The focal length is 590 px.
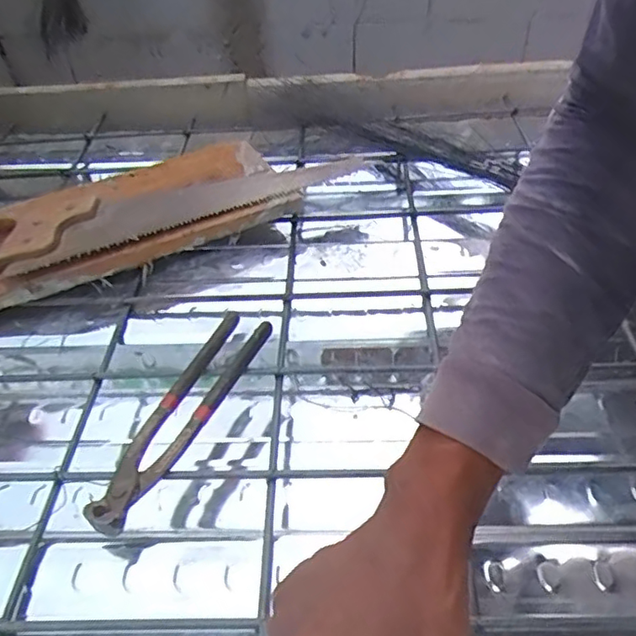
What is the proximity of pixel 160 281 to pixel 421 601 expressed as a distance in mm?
443

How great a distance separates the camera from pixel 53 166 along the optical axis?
812mm

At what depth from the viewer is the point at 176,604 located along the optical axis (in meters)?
0.404

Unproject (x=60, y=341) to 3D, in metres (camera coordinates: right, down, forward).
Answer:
(-0.253, 0.024, 0.578)

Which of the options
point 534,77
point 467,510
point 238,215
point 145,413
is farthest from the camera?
point 534,77

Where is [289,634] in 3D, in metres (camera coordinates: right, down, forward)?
(-0.013, 0.151, 0.281)

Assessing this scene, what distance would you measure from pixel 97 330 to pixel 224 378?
18.9 centimetres

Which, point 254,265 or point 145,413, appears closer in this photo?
point 145,413

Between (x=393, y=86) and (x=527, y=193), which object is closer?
(x=527, y=193)

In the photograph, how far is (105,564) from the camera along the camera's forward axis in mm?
417

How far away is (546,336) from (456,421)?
0.210 feet

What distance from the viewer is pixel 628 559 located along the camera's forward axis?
0.404 m

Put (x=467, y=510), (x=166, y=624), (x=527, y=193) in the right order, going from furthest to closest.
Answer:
(x=166, y=624) > (x=527, y=193) > (x=467, y=510)

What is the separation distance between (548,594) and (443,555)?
0.157m

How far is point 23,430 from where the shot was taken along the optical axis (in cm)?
55.1

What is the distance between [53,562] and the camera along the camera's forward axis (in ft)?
1.375

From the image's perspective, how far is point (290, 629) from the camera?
0.283 metres

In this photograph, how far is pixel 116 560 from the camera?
42.1cm

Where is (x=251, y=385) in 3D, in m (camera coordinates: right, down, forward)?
(-0.065, 0.067, 0.580)

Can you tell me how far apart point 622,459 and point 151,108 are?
75.9cm

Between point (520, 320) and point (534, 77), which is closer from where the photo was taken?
point (520, 320)

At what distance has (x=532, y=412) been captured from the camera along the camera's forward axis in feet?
0.992

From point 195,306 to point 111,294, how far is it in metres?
0.089
